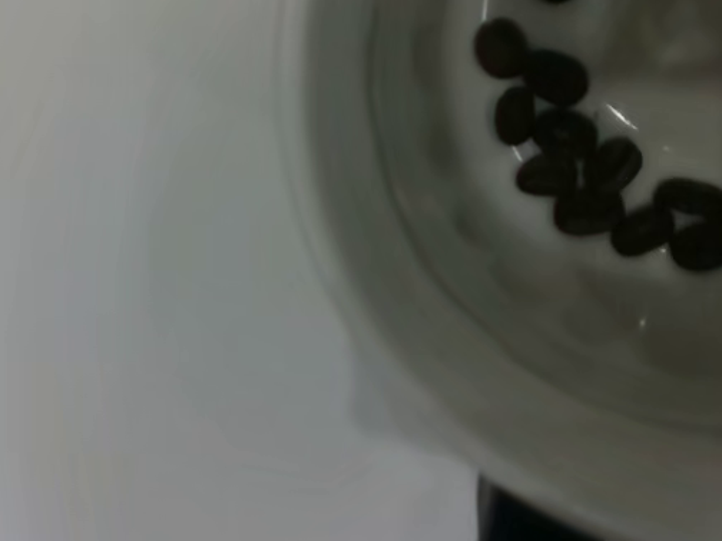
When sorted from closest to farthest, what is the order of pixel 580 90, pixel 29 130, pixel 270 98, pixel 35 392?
pixel 580 90
pixel 270 98
pixel 29 130
pixel 35 392

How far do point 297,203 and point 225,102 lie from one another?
0.092 ft

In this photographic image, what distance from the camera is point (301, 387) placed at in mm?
208

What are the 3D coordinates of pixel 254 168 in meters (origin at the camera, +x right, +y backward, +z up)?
(-0.024, -0.197, 0.023)

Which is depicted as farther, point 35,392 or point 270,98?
point 35,392

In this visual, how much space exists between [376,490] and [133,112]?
0.106 meters

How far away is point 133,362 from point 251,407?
3.4 centimetres

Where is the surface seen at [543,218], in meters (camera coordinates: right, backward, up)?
(0.037, -0.179, 0.011)

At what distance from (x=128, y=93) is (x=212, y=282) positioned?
4.8 centimetres

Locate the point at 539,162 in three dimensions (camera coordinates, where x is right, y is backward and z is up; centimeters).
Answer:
(3.6, -17.7, 2.2)

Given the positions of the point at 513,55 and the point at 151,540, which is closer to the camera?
the point at 513,55

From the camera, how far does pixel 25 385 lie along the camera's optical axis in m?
0.238

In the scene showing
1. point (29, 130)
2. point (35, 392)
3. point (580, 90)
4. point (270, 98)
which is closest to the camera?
point (580, 90)

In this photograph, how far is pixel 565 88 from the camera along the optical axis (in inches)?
6.78

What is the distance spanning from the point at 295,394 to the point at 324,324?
2.0 cm

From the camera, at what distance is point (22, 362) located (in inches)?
9.32

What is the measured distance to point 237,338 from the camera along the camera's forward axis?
0.693 ft

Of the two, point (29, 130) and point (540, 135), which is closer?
point (540, 135)

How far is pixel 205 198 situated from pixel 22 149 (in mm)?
52

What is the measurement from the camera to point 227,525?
227mm

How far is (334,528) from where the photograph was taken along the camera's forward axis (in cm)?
21.6

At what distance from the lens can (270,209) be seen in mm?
198

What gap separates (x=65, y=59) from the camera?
0.207 metres
